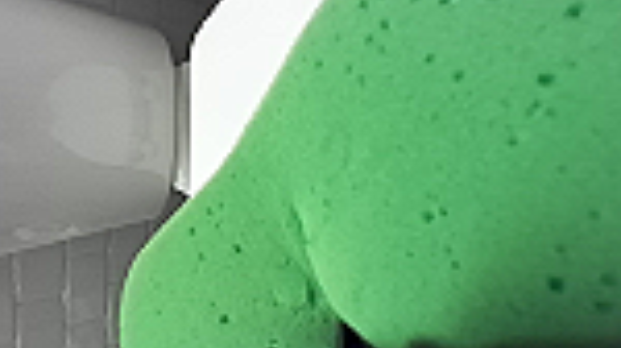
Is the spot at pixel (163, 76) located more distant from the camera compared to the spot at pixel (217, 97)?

yes

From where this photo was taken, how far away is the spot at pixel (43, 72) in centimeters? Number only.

47.4

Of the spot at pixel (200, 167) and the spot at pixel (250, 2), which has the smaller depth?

spot at pixel (250, 2)

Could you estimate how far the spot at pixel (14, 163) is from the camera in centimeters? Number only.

46.6

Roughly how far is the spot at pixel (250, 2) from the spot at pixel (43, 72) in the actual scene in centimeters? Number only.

30.1

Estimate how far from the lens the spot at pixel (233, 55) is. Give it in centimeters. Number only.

42.8

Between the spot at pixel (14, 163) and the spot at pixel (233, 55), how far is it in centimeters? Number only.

32.3

